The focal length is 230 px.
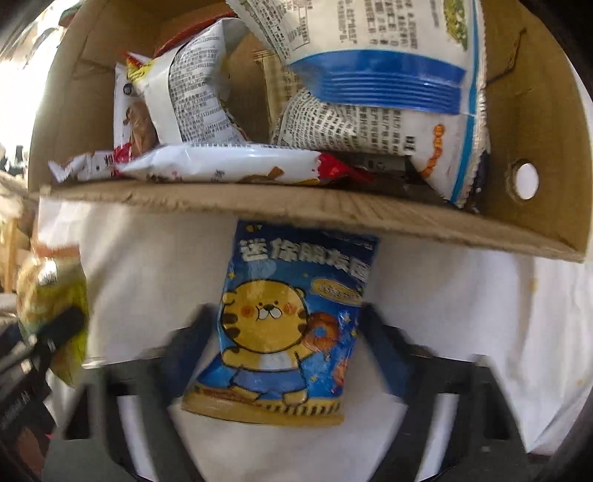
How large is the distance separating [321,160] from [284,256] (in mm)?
44

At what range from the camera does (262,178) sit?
0.075m

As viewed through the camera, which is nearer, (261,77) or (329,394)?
(329,394)

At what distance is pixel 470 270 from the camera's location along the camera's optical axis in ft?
0.337

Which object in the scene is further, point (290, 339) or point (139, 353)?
point (139, 353)

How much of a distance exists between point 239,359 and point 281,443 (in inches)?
3.11

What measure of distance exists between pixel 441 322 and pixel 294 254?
0.093m

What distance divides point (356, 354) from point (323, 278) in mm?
50

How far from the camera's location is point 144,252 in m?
0.139

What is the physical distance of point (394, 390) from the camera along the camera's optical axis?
6.6 cm

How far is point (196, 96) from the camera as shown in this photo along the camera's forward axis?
0.077 meters

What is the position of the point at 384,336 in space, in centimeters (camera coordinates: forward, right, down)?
(8.0, 3.9, 3.6)

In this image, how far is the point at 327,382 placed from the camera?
0.085 m

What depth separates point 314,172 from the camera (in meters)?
0.076

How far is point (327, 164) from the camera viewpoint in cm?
7.5

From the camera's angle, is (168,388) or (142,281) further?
(142,281)

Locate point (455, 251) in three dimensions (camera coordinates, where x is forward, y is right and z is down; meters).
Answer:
(0.107, 0.098, 0.002)

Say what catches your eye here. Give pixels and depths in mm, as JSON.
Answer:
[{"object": "blue bag", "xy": [292, 326], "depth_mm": 92}]
